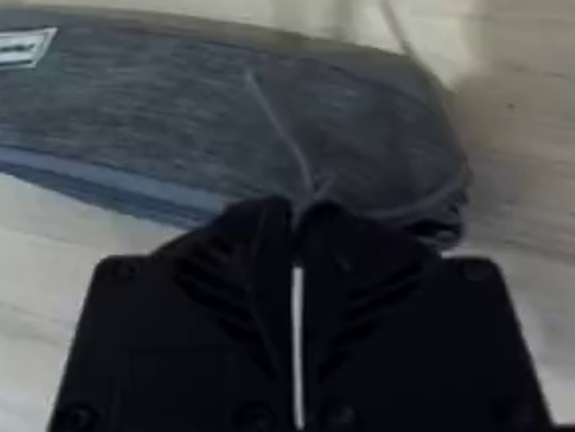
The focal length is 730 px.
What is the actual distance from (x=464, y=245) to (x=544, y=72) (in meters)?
0.079

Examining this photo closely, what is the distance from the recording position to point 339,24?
0.943 ft

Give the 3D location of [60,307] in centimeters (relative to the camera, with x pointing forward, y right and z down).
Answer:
(38.6, -11.9, 4.7)

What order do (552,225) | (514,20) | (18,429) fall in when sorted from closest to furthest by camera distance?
(514,20), (552,225), (18,429)

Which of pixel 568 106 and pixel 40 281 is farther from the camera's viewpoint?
pixel 40 281

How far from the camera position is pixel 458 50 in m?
0.277

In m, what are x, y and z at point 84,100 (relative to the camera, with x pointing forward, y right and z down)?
(0.262, -0.073, -0.042)

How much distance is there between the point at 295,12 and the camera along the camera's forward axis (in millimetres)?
291

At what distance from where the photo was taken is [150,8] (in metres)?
0.309

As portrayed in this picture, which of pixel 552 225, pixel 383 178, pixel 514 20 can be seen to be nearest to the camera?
pixel 383 178

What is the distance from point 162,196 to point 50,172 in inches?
1.63

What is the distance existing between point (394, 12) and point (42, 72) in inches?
5.42

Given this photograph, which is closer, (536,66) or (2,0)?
(536,66)

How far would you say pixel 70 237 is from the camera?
36.8 centimetres

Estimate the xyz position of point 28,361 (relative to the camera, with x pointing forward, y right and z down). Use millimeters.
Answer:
(407, -142, 79)

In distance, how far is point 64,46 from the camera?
0.283 m

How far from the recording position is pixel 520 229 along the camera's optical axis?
29.7 cm

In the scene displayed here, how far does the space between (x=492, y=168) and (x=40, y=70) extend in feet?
0.593

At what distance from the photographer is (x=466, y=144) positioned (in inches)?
11.43

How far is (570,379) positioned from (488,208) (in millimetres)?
84

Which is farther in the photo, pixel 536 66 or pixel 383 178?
pixel 536 66

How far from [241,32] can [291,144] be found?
0.087 meters

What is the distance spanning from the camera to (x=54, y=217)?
366 millimetres
